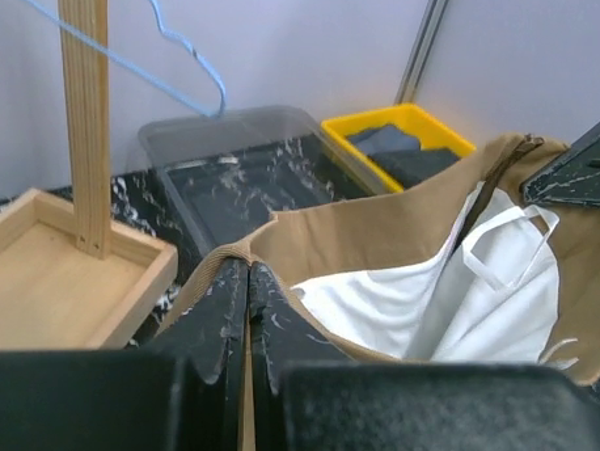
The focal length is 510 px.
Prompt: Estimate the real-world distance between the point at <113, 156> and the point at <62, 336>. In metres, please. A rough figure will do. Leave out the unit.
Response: 0.33

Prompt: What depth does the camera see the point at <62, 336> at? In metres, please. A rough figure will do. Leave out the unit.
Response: 0.58

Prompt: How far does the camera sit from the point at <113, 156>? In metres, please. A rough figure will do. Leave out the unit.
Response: 0.80

